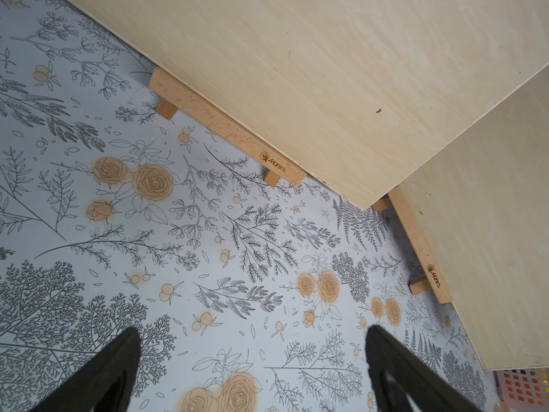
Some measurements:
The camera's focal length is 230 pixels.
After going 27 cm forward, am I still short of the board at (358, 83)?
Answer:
no
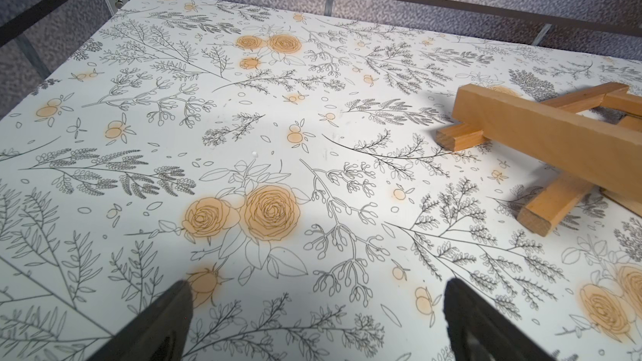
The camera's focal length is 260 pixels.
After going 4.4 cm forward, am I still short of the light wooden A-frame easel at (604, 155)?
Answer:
yes
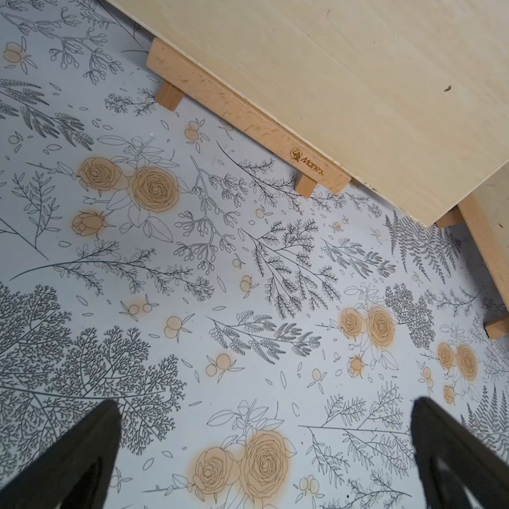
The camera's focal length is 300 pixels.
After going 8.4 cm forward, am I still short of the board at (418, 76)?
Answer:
yes
